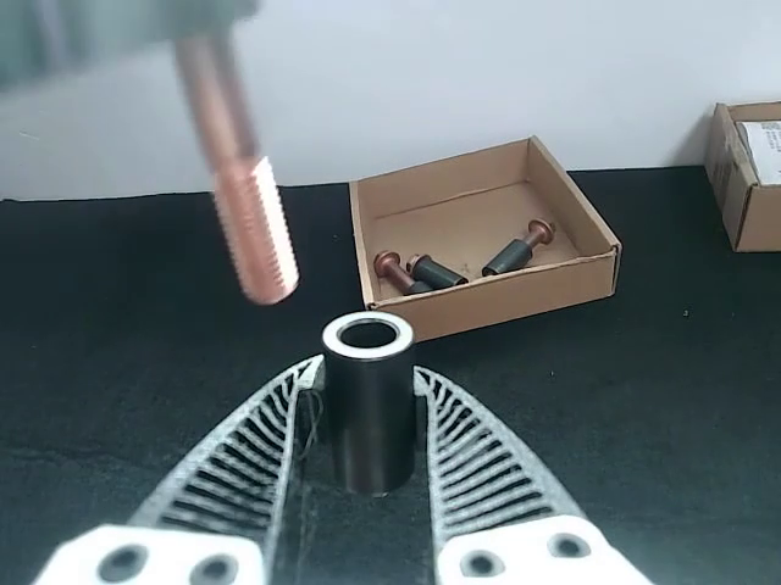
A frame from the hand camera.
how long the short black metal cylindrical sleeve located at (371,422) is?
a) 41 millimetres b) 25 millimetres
a) 41 millimetres
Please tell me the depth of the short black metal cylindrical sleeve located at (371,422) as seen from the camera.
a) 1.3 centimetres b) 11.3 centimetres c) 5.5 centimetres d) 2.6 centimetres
b) 11.3 centimetres
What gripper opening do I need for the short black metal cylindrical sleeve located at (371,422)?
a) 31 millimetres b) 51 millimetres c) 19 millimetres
c) 19 millimetres
